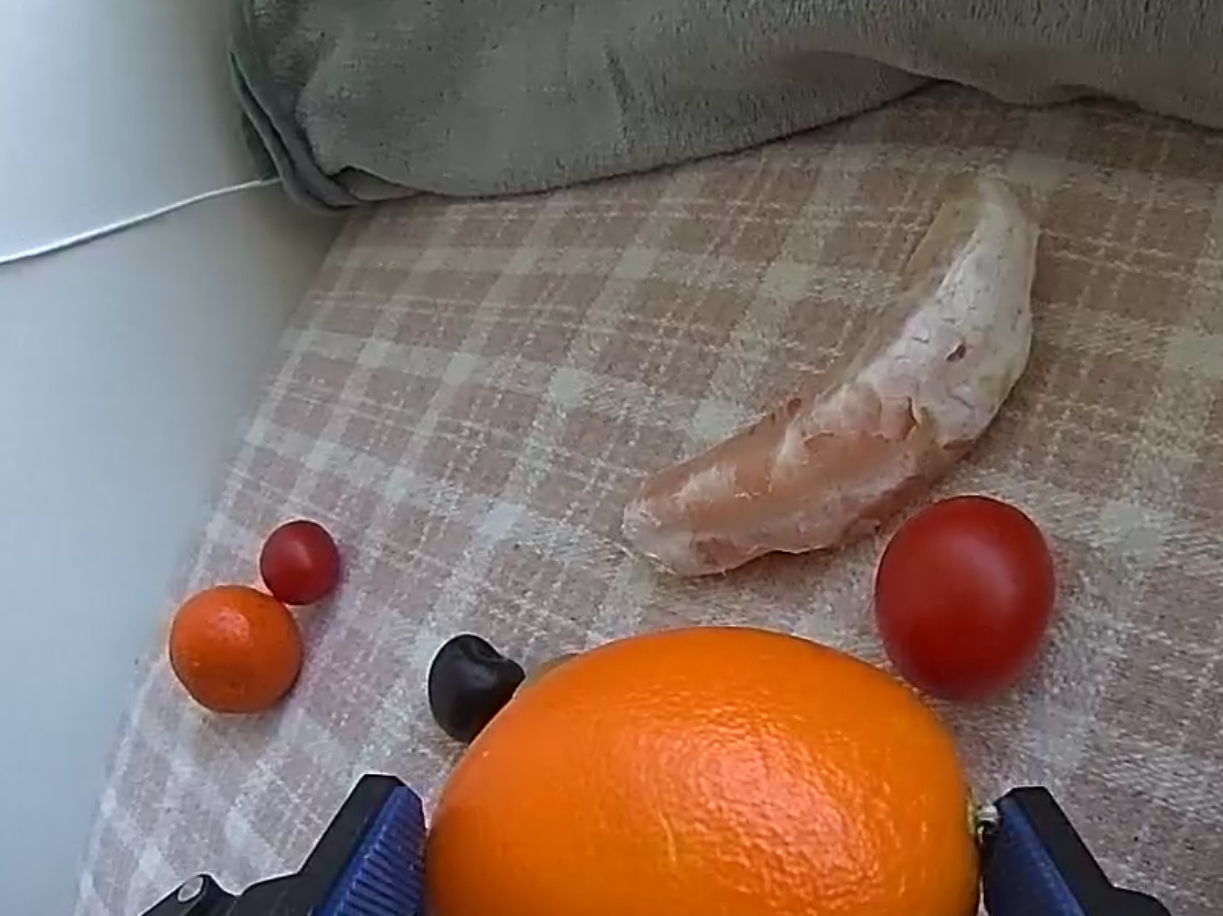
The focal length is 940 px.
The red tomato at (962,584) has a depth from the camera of 0.14 meters.
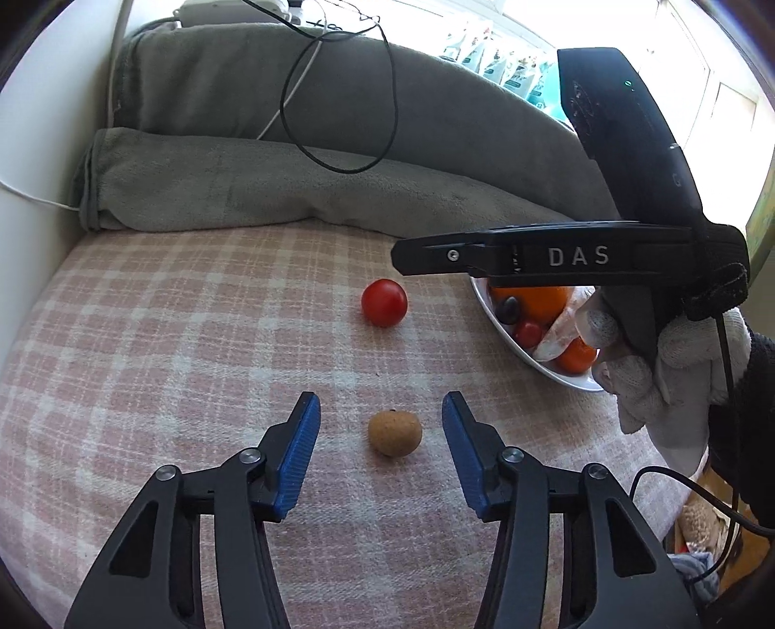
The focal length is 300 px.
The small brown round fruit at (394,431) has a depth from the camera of 0.14 meters.
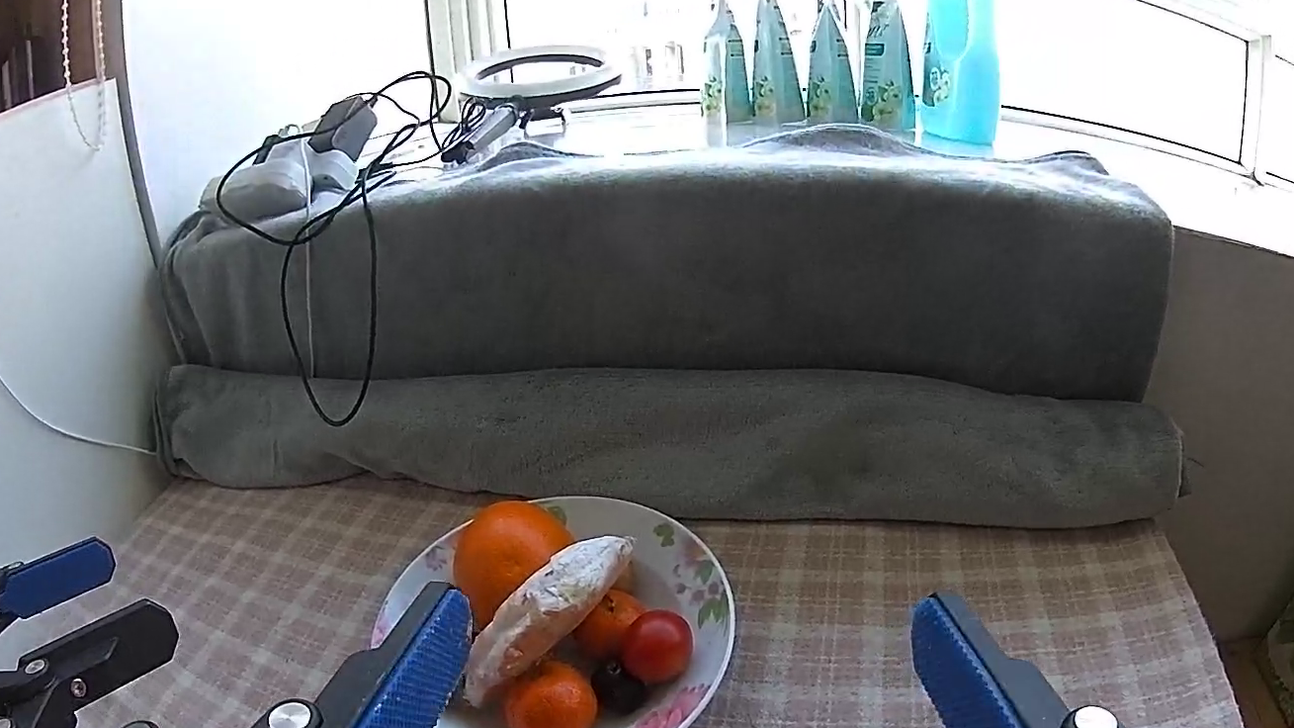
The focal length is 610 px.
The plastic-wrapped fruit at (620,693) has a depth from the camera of 0.25 meters.
